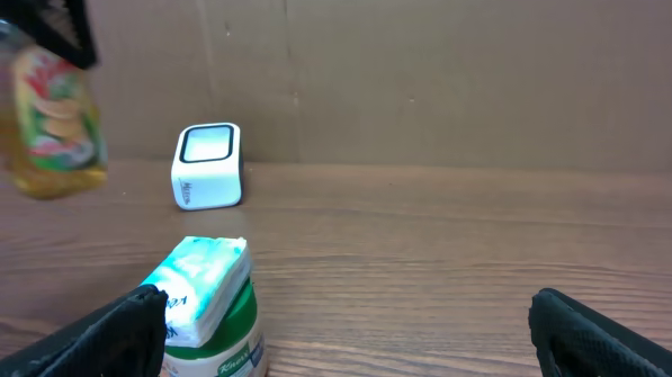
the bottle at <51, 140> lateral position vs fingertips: 21.9 centimeters to the left.
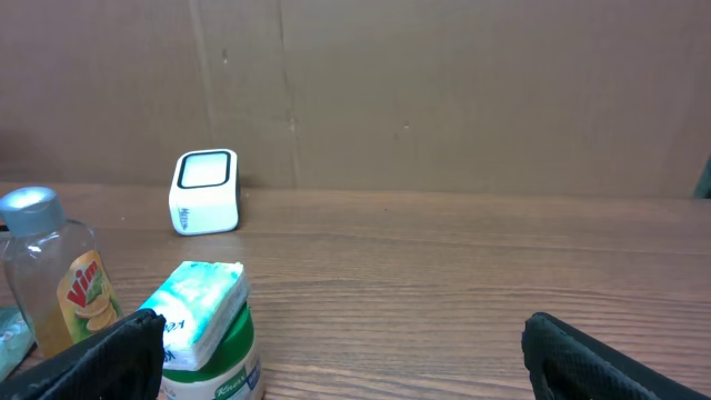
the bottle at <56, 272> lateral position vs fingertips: 20.9 centimeters to the left.
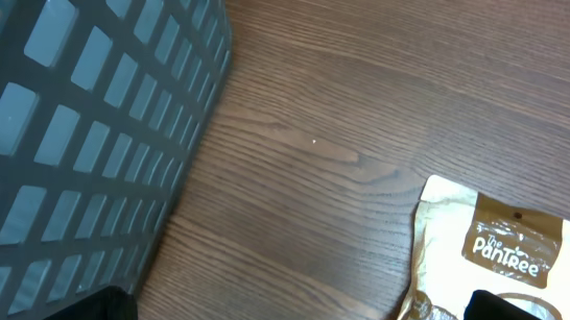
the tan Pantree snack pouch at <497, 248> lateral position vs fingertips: 16.6 centimeters to the right.
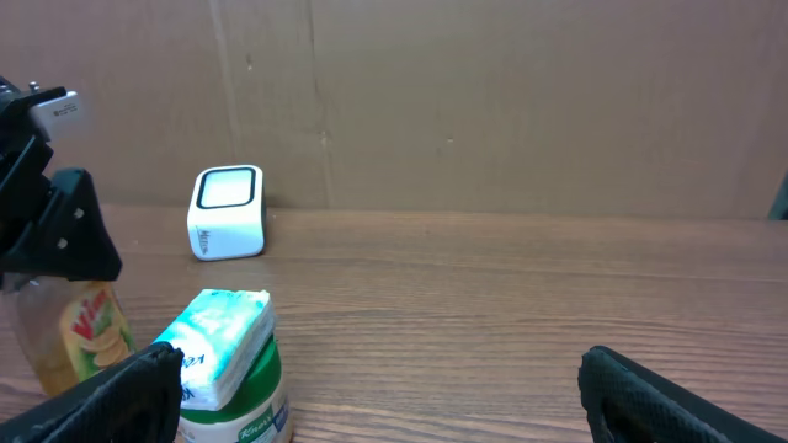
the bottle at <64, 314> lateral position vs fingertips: 20.9 centimeters to the left.
